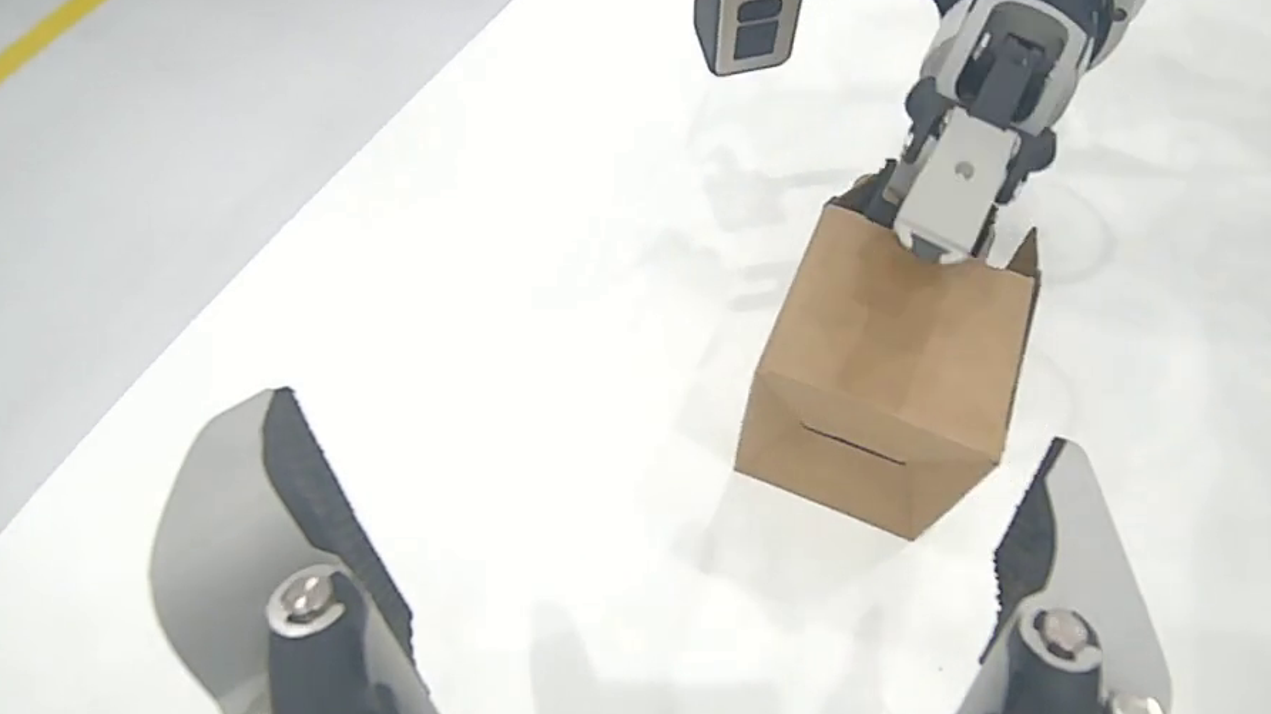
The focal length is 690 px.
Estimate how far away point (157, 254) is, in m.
1.091
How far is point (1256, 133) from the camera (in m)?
0.416
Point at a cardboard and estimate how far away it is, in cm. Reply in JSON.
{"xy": [891, 361], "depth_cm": 22.2}
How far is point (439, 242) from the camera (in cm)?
33.5
